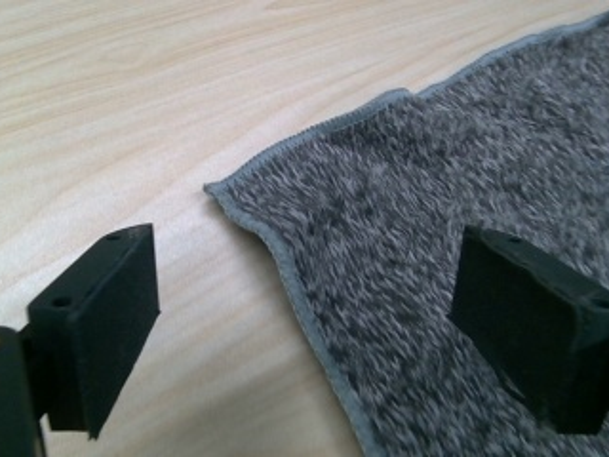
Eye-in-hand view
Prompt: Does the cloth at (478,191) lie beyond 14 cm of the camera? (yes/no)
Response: Yes

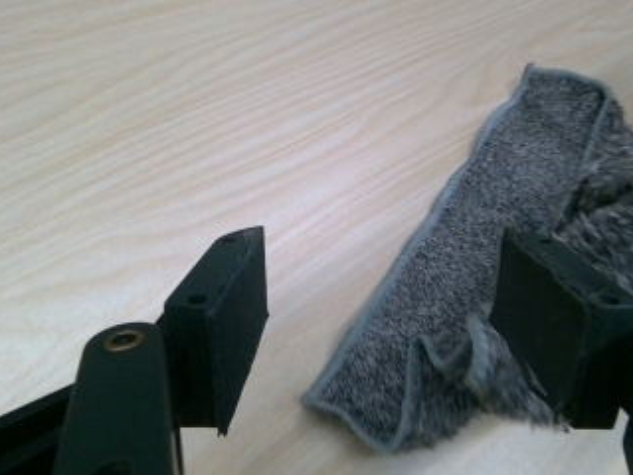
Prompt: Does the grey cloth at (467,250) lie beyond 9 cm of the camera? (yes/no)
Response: Yes

